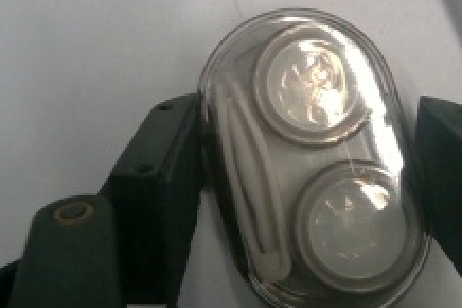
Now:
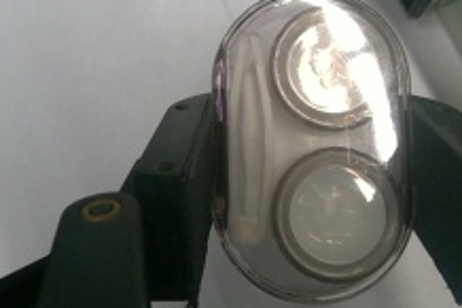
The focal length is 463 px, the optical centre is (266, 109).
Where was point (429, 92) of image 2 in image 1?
[446, 19]
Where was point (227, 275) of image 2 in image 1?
hidden
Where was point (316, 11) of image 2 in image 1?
moved
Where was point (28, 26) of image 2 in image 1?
out of view
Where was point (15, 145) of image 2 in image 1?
out of view
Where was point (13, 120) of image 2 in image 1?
out of view
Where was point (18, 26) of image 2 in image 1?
out of view
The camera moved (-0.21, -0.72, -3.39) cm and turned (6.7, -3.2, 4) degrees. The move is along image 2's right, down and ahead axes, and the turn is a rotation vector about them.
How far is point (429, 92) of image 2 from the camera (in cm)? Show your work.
In image 1: (446, 19)
Lens distortion: small
Without the rotation = (446, 19) rotated by (-6.7, 3.2, -4) degrees = (468, 60)
Parallax in x = 468 − 429 = 39 px
Pixels from centre = 468 − 266 = 202 px
Depth = (focal length × move right − pixels from centre × move ahead) / parallax = (463 × (-0.21) − 202 × (-3.39)) / 39 = (-97.23 − (-684.78)) / 39 = 587.55 / 39 = 15.1 cm
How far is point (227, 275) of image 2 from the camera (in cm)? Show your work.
In image 1: hidden, so can't triangulate
Depth by eye ≈ 13.8 cm
